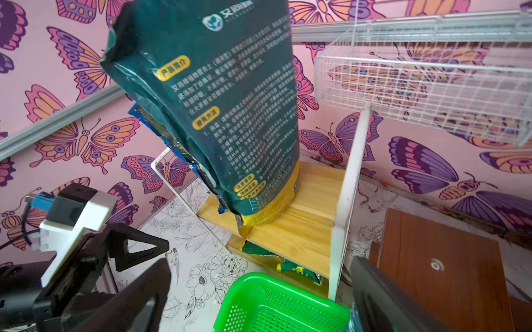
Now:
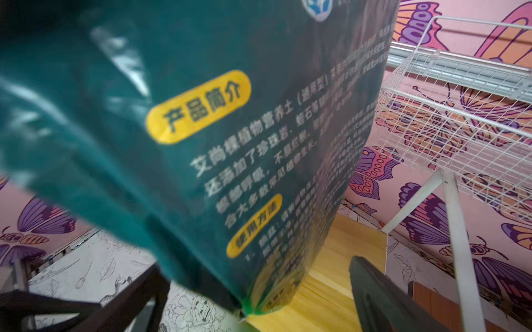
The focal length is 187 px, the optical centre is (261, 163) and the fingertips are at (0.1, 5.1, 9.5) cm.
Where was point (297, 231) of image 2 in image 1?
[237, 133]
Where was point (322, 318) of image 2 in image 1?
[304, 231]
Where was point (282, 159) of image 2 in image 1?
[212, 89]
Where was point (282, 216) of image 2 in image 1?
[221, 119]
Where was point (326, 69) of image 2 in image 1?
[227, 49]
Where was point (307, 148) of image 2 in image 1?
[228, 86]
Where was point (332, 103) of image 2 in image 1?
[242, 65]
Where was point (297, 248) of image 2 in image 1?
[243, 147]
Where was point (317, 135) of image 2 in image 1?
[233, 80]
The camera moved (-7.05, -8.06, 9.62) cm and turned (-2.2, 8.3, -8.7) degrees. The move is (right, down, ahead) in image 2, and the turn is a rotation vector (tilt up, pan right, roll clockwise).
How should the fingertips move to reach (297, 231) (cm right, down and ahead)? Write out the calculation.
In image 1: (237, 133)
Lens distortion: small
With the camera's turn undone = (237, 133) rotated by (2.2, -8.3, 8.7) degrees = (214, 119)
Parallax in y = 119 − 231 = -112 px
Pixels from centre = 119 − 163 = -44 px
Depth = (focal length × move down − pixels from centre × move ahead) / parallax = (187 × (-8.06) − (-44) × 9.62) / (-112) = (-1507.22 − (-423.28)) / (-112) = -1083.94 / (-112) = 9.7 cm
Right of the camera ≈ 1.9 cm
Down from the camera ≈ 3.3 cm
From the fingertips = (right, down, depth) − fingertips = (1.9, 3.3, 9.7) − (0.1, 5.1, 9.5) = (1.8, -1.8, 0.2) cm
Would closing now pinch that exact spot? maybe
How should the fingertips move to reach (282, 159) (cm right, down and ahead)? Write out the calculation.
In image 1: (212, 89)
Lens distortion: small, but non-square pixels can throw off triangulation
Depth ≈ 7.5 cm
Right of the camera = (x − centre x) × depth / focal length = (282 − 261) × 7.5 / 187 = 0.8 cm
Down from the camera = (y − centre y) × depth / focal length = (159 − 163) × 7.5 / 187 = -0.2 cm
From the fingertips = (right, down, depth) − fingertips = (0.8, -0.2, 7.5) − (0.1, 5.1, 9.5) = (0.7, -5.3, -2.0) cm
Would closing now pinch that exact spot? no
